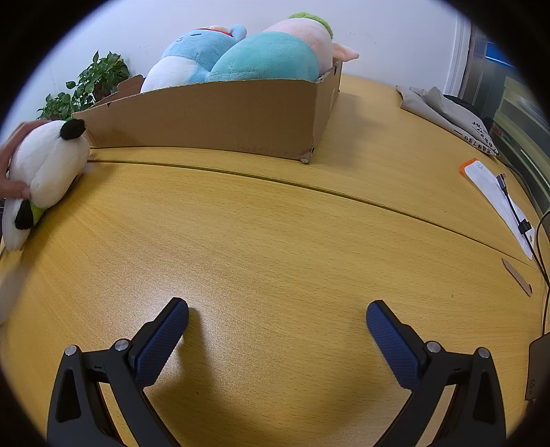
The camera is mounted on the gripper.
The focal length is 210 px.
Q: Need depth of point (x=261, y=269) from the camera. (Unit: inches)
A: 5.1 in.
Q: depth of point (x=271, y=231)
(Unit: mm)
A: 147 mm.
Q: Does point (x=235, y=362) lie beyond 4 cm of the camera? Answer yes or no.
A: Yes.
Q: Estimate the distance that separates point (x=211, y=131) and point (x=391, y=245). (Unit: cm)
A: 19.8 cm.
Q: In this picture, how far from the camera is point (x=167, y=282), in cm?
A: 12.2 cm.
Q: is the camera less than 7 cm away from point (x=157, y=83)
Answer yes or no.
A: No.
